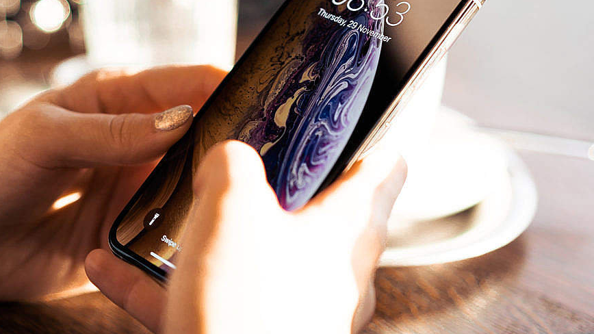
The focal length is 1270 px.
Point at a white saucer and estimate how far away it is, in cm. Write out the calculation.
Pixel: (471, 222)
Opposite edges: (382, 266), (531, 178)
Apparent size = √((531 − 382)² + (266 − 178)²) = 173 px
Physical size ≈ 6.4 cm
Depth = focal length × physical size / apparent size = 1270 × 6.4 / 173 = 47.0 cm
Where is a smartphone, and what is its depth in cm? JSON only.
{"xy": [315, 78], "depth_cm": 43.0}
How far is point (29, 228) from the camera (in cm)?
45.4
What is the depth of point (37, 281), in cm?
44.0
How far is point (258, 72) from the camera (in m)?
0.443
